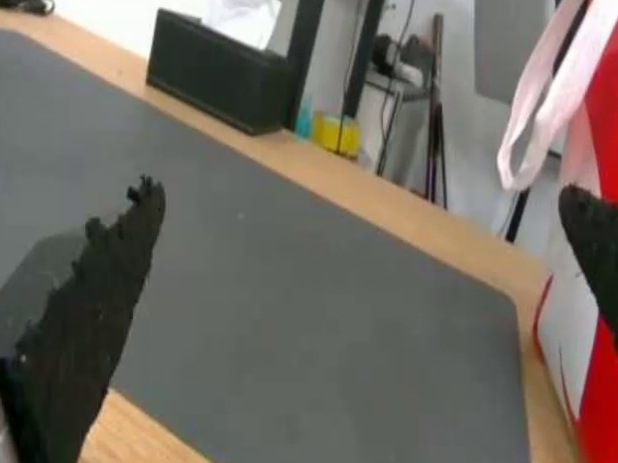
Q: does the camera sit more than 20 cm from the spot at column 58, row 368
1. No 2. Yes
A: 1
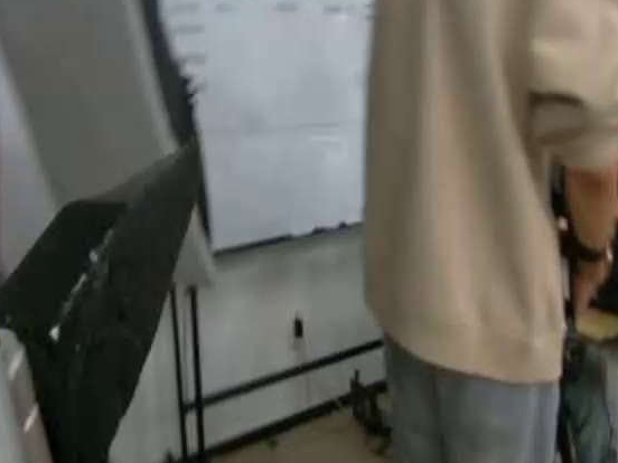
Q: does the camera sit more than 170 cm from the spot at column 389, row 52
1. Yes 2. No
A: 2
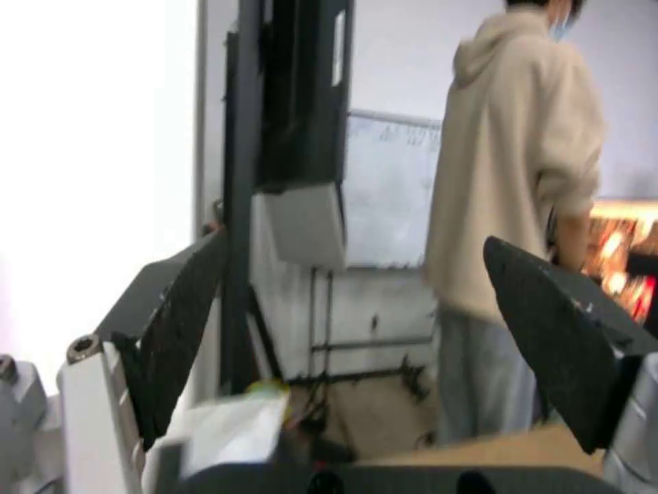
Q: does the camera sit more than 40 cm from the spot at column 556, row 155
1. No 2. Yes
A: 2
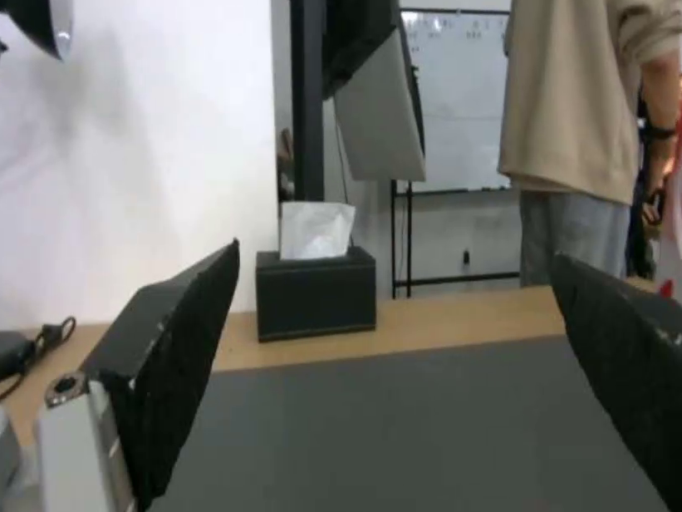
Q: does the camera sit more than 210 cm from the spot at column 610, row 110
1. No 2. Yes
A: 1
